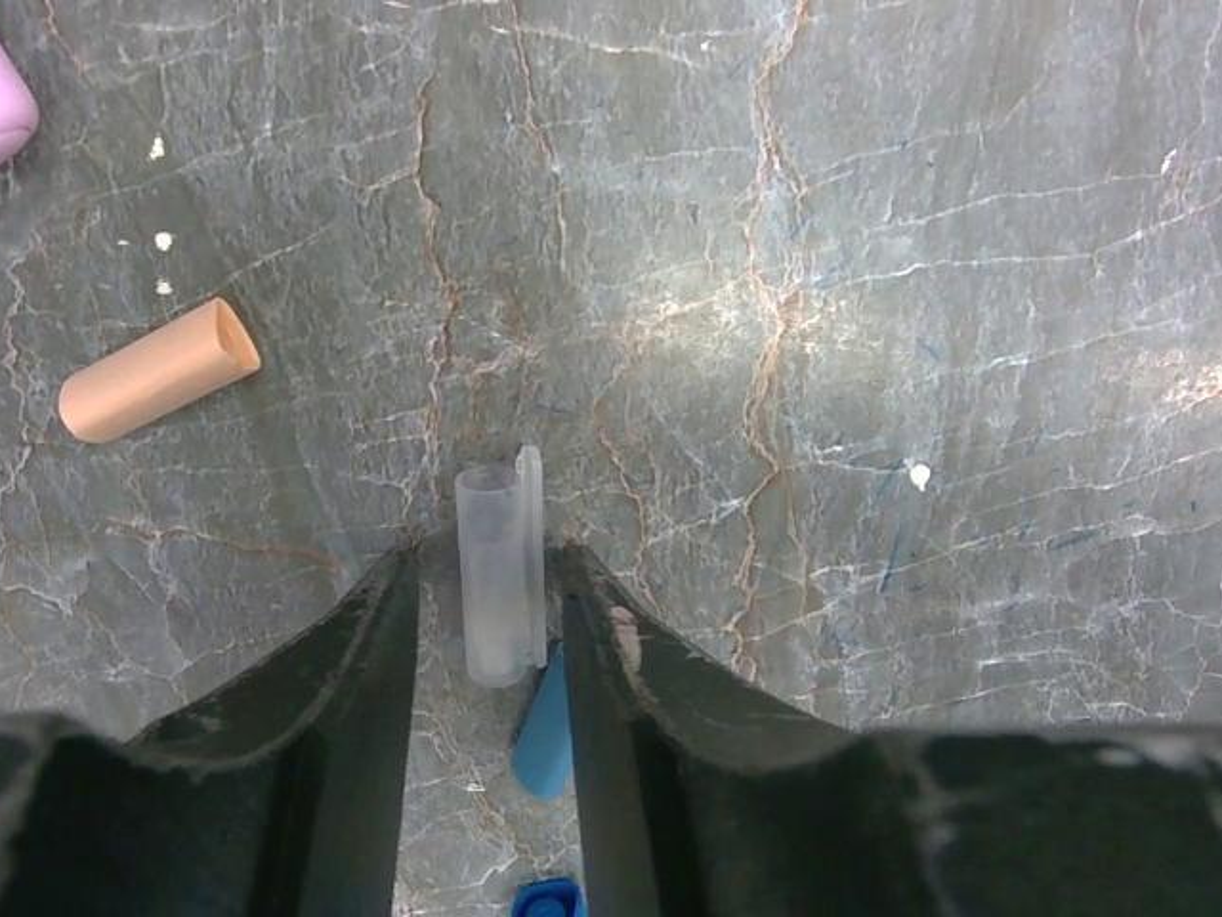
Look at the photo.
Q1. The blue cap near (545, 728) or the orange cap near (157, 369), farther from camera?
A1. the blue cap

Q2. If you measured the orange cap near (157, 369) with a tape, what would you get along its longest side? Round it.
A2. 3 cm

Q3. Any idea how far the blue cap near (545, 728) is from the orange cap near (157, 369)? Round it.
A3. 10 cm

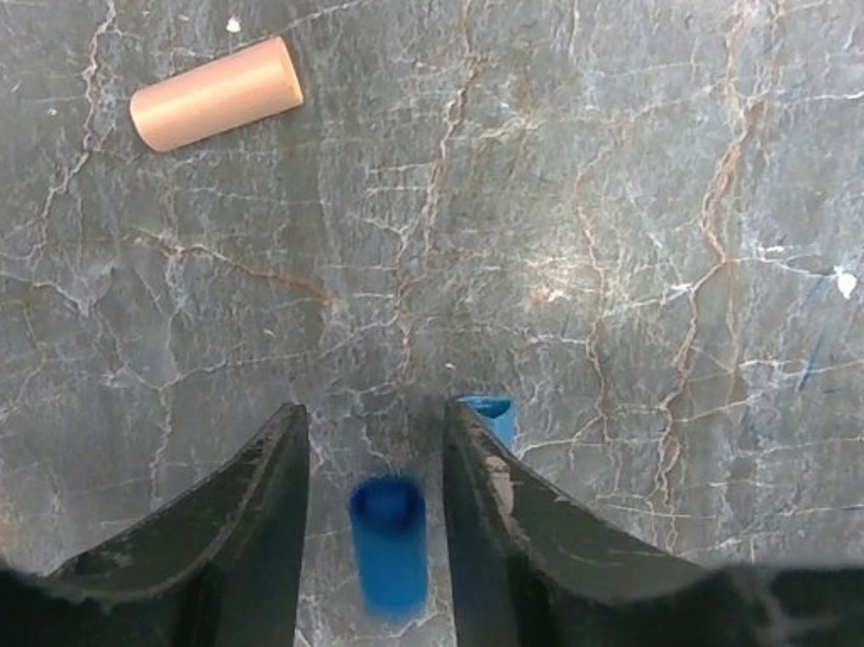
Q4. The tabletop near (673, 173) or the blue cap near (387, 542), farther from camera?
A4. the blue cap

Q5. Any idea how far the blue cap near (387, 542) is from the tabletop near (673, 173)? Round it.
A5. 10 cm

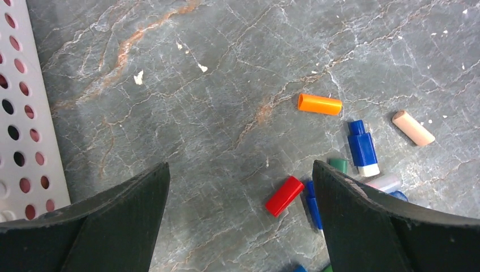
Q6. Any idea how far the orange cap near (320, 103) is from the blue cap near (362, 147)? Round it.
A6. 4 cm

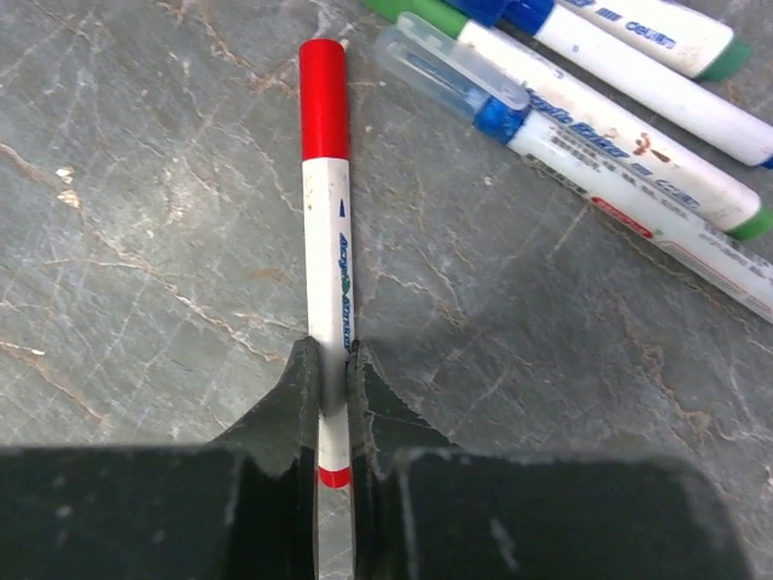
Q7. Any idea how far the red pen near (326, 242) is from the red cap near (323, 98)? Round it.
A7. 4 cm

